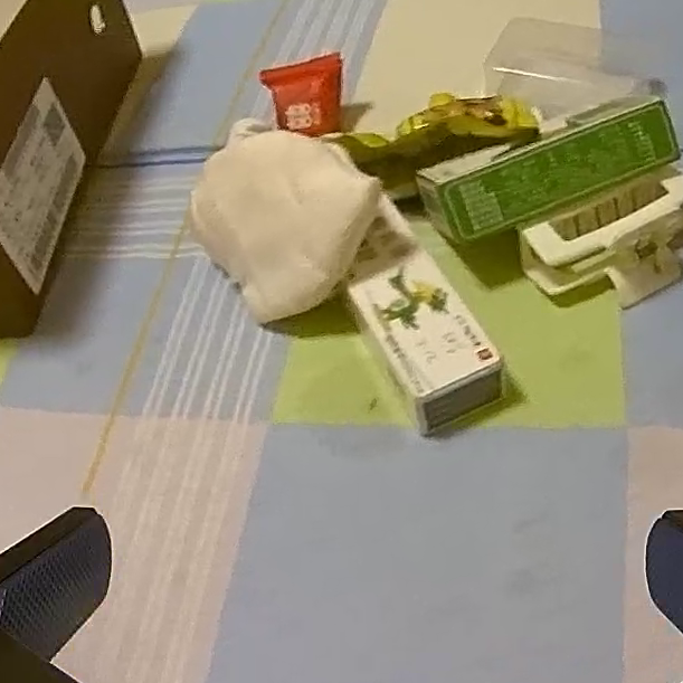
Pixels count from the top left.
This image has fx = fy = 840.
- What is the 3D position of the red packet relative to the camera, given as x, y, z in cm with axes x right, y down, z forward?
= (-3.8, -12.2, 44.5)
